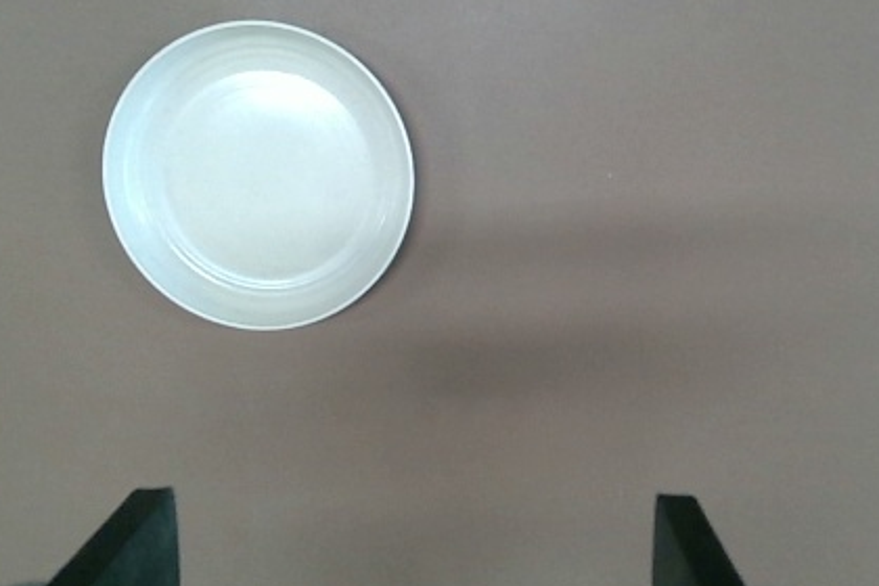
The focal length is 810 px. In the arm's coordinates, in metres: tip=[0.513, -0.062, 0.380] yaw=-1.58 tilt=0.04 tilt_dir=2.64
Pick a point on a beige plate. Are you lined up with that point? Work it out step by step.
Beige plate: at (256, 176)
Going straight down, the gripper lands at: (464, 222)
Error right in the image ≈ -0.136 m
Error up in the image ≈ 0.033 m
Image right, in the arm's axes = (cos(yaw), sin(yaw)) = (cos(-1.58), sin(-1.58)) = (-0.009, -1.000)
Image up, in the arm's axes = (-sin(yaw), cos(yaw)) = (1.000, -0.009)
Move = error right * image right + error up * image up = -0.136 * (-0.009, -1.000) + 0.033 * (1.000, -0.009) = (0.034, 0.136) m
Target = tip + move = (0.513, -0.062) + (0.034, 0.136) = (0.547, 0.074) m
Length of the move = sqrt(0.034^2 + 0.136^2) = 0.140 m
Lined up (within 0.02 m)? 0.140 >= 0.02, so no
